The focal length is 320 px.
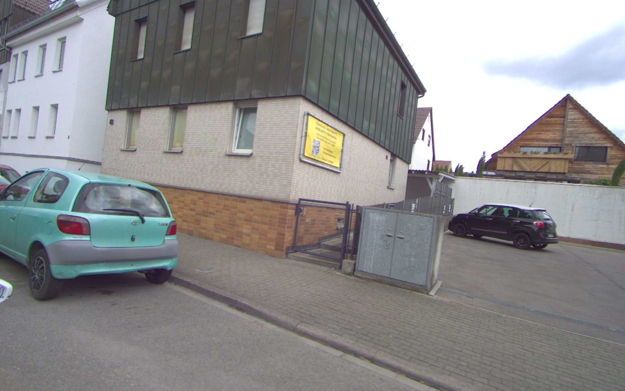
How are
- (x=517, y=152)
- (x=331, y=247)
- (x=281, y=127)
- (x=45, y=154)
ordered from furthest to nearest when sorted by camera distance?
(x=517, y=152) > (x=45, y=154) > (x=331, y=247) > (x=281, y=127)

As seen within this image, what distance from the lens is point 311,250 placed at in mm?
7889

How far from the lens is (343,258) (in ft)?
21.3

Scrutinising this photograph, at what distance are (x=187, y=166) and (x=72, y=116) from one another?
7558 millimetres

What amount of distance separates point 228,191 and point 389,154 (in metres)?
6.80

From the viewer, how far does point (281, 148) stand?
23.8 feet

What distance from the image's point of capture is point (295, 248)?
7.22m

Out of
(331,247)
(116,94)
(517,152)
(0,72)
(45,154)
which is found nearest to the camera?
(331,247)

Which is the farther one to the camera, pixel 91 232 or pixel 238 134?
pixel 238 134

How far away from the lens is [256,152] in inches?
300

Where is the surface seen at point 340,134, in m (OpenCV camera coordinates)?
(0.70, -1.82, 8.66)

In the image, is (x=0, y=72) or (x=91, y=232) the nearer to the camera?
(x=91, y=232)

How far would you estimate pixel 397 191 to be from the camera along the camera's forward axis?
44.9ft

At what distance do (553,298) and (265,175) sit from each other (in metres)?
6.26

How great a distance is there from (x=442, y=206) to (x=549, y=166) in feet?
47.0

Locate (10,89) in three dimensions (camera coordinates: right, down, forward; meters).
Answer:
(-15.67, -5.70, 16.58)

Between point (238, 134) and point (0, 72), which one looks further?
point (0, 72)

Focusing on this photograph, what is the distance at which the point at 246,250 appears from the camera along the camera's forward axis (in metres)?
7.49

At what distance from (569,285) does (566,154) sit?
21.0 m

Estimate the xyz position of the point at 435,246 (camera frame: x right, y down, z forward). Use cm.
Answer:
(209, 71, 553)

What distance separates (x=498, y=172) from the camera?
82.5 ft

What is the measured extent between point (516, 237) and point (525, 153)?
1516 cm

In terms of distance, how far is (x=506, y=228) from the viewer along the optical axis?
1301 centimetres
